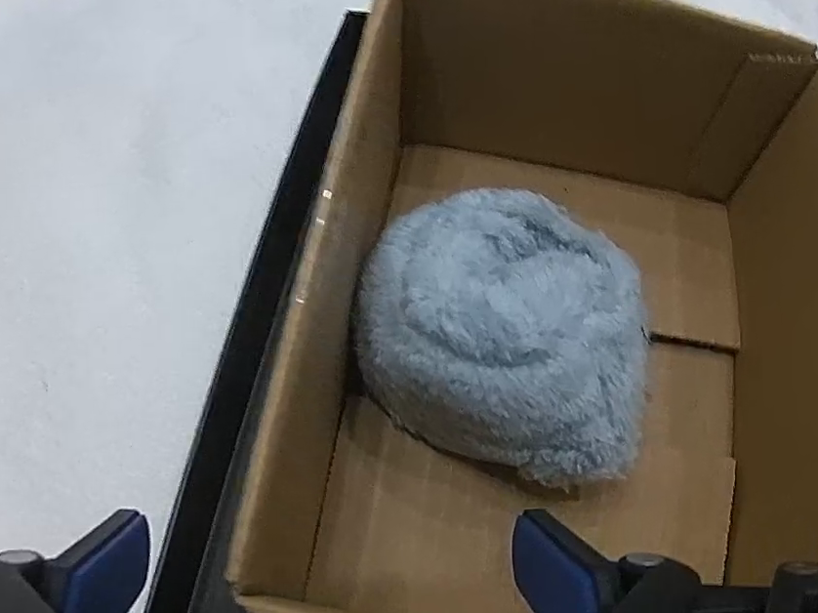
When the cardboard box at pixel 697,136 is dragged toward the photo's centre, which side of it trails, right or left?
Right

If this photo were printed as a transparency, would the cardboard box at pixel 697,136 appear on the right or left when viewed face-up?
Right

